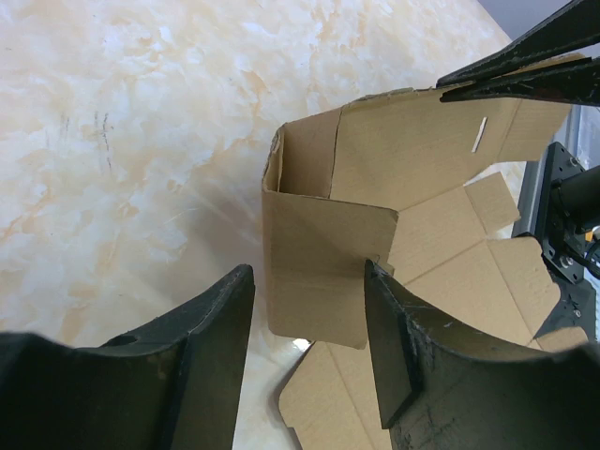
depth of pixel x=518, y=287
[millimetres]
Approximately 330 mm

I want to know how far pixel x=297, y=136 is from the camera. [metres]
Approximately 0.157 m

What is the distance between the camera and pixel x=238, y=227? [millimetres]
Approximately 224 mm

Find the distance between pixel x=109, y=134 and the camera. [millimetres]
Approximately 203 mm

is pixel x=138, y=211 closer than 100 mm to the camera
No

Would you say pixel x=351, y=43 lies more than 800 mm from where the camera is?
No

